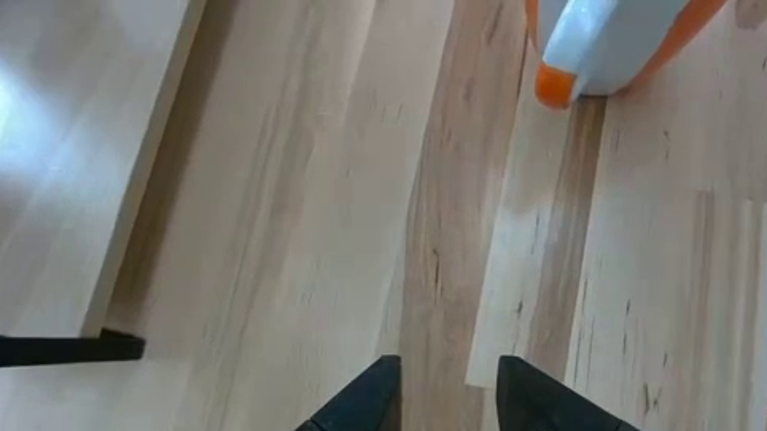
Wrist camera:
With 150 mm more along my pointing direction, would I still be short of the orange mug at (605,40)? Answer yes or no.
No.
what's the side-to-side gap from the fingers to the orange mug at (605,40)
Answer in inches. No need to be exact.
Right: 2 in.
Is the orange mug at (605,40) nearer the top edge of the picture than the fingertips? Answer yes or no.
Yes.
